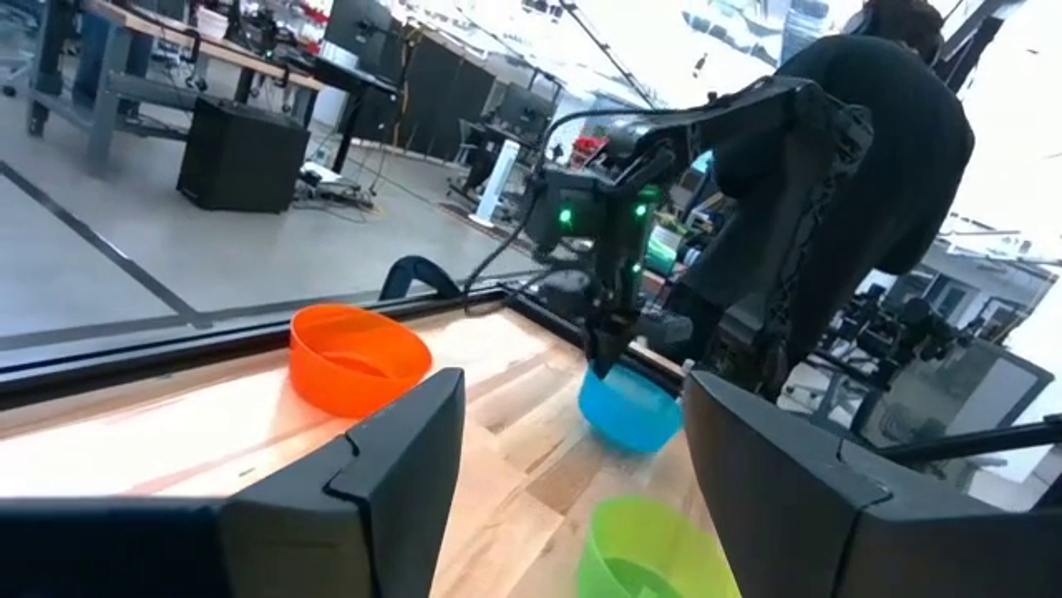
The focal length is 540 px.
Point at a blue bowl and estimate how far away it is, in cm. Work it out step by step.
Pixel: (628, 407)
Edges: (583, 381), (670, 436)
Size in pixels = sqrt((670 - 583)^2 + (436 - 381)^2) = 103 px
Actual size: about 10.6 cm
Depth = focal length * actual size / size in pixels = 540 * 10.6 / 103 = 55.6 cm
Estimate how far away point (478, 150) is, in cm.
542.3
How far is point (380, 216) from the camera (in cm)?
460.4
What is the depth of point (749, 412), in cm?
8.4
